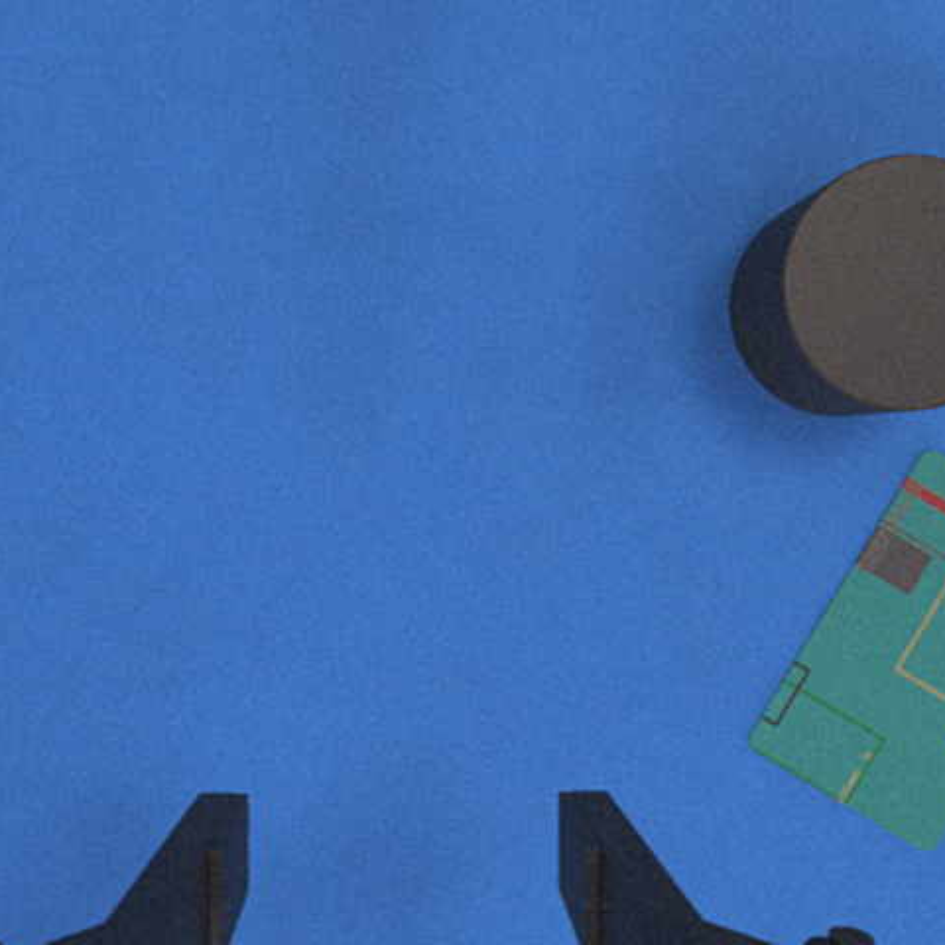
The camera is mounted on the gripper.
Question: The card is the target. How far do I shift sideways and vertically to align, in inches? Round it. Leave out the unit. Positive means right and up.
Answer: [5, 1]

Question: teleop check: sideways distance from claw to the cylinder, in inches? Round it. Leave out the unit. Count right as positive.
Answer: 4

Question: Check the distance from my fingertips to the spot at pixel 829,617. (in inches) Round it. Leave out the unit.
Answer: 5

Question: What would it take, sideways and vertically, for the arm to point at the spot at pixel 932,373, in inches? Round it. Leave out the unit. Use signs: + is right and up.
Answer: [4, 3]

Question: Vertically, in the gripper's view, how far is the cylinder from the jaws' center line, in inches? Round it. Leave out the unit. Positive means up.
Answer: 4

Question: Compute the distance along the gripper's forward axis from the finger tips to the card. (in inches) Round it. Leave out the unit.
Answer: 3

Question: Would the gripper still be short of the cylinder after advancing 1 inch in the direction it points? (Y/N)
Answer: Y

